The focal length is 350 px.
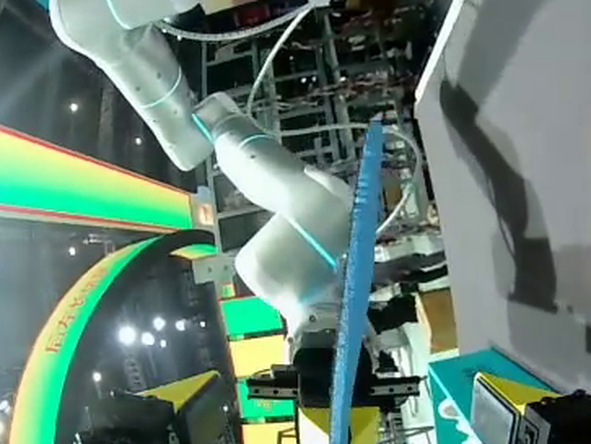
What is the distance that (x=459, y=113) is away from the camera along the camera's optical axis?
0.579 m

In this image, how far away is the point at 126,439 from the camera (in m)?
0.060

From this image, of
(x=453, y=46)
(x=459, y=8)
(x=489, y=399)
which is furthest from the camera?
(x=453, y=46)

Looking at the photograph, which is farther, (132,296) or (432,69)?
(132,296)

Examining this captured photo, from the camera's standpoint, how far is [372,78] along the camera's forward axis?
8.198ft

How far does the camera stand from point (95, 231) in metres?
4.763

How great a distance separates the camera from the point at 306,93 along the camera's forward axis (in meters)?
2.432

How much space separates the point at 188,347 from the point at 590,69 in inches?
271.33

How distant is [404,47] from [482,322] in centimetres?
272.1

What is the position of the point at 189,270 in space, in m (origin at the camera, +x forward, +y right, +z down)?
(6.591, -2.124, 0.914)

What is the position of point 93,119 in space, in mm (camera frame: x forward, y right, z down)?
(4745, -3344, -1698)

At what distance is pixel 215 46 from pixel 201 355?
231.34 inches

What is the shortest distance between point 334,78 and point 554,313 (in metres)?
2.429

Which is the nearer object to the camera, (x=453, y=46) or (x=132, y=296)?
(x=453, y=46)

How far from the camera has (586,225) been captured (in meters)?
0.257

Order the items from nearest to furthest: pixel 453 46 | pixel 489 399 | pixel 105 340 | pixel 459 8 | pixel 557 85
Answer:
1. pixel 489 399
2. pixel 557 85
3. pixel 459 8
4. pixel 453 46
5. pixel 105 340

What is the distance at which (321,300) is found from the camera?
0.389m

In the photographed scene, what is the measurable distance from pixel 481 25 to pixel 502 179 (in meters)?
0.247

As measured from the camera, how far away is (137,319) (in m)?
5.093

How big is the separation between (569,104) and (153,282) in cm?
614.2

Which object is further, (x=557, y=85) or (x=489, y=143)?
(x=489, y=143)

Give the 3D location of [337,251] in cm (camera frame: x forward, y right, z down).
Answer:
(39.9, 4.9, 3.4)

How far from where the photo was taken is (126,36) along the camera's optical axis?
352 mm
